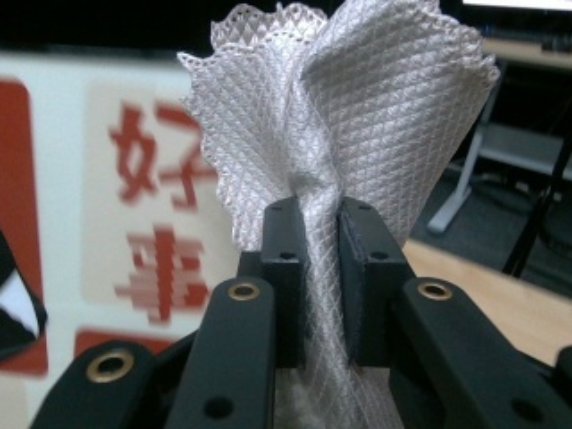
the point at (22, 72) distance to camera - 15.3 cm
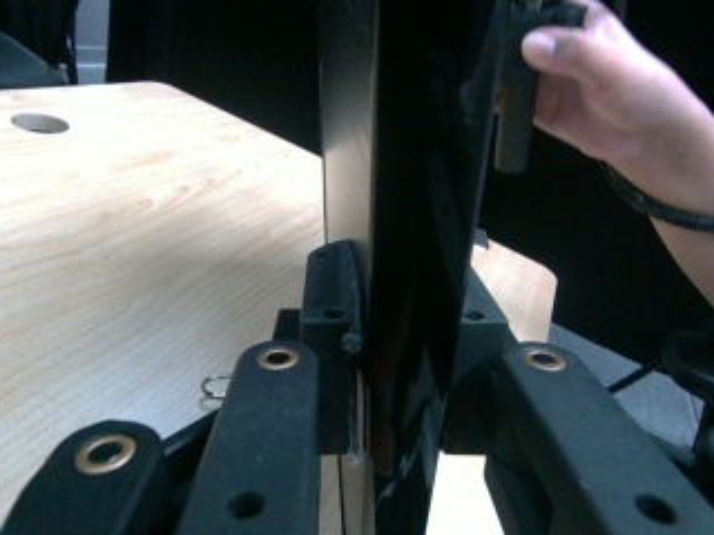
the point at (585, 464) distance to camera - 5.4 cm
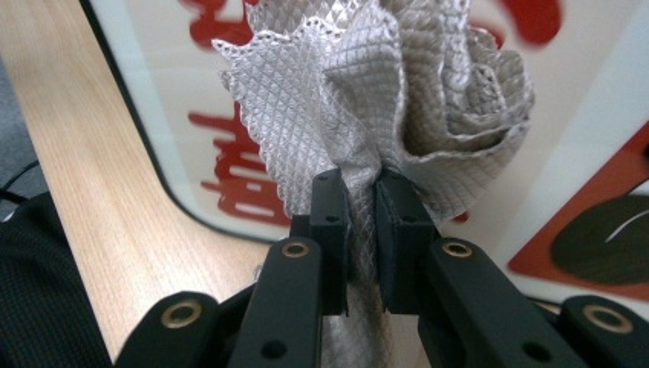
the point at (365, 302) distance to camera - 8.9 cm
